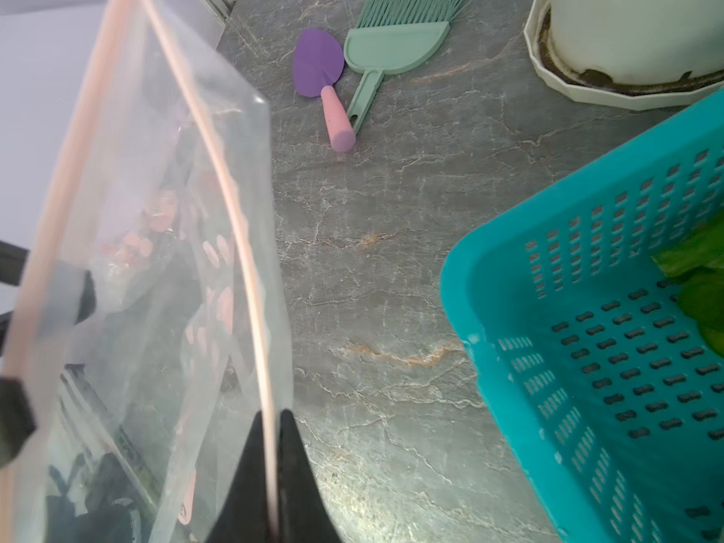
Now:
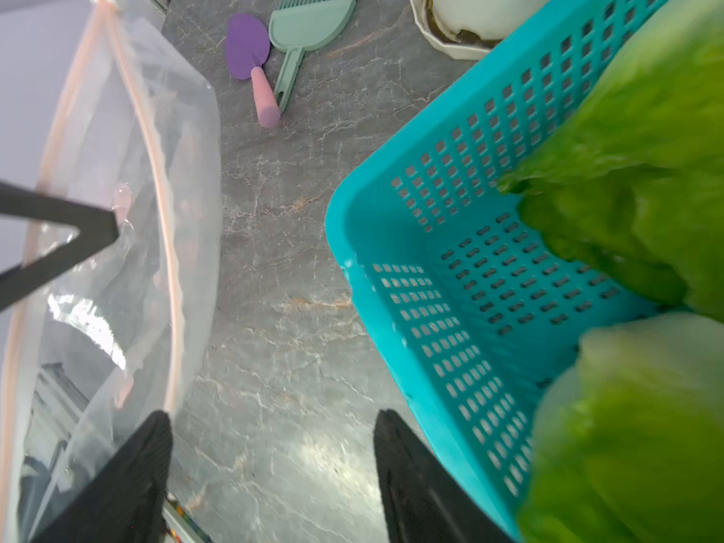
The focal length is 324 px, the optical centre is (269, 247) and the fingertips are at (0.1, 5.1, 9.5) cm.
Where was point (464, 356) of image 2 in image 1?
[603, 468]
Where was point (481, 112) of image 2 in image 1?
[660, 177]
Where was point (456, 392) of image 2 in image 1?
[619, 528]
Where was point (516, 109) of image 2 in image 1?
[699, 176]
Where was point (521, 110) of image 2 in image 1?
[705, 177]
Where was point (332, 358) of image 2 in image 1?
[402, 423]
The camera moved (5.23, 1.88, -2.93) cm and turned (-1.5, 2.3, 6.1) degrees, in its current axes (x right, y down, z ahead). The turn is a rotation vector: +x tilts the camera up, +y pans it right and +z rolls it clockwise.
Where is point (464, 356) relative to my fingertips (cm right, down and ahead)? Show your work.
Same point in image 1: (603, 468)
Lens distortion: small
With the camera's turn undone = (603, 468) rotated by (1.5, -2.3, -6.1) degrees = (592, 414)
Parallax in x = 592 − 464 = 128 px
Pixels from centre = 592 − 269 = 323 px
Depth = (focal length × move right − pixels from centre × move ahead) ÷ parallax = (324 × 5.23 − 323 × (-2.93)) ÷ 128 = (1694.52 − (-946.39)) ÷ 128 = 2640.91 ÷ 128 = 20.6 cm
Right of the camera ≈ 12.4 cm
Down from the camera ≈ 6.5 cm
From the fingertips = (right, down, depth) − fingertips = (12.4, 6.5, 20.6) − (0.1, 5.1, 9.5) = (12.3, 1.4, 11.1) cm
Between the fingers? no
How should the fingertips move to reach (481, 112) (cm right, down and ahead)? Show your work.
Same point in image 1: (660, 177)
Lens distortion: small
With the camera's turn undone = (660, 177) rotated by (1.5, -2.3, -6.1) degrees = (623, 132)
Parallax in x = 623 − 481 = 142 px
Pixels from centre = 623 − 269 = 354 px
Depth = (focal length × move right − pixels from centre × move ahead) ÷ parallax = (324 × 5.23 − 354 × (-2.93)) ÷ 142 = (1694.52 − (-1037.22)) ÷ 142 = 2731.74 ÷ 142 = 19.2 cm
Right of the camera ≈ 12.5 cm
Down from the camera ≈ -7.4 cm
From the fingertips = (right, down, depth) − fingertips = (12.5, -7.4, 19.2) − (0.1, 5.1, 9.5) = (12.4, -12.5, 9.7) cm
Between the fingers? no
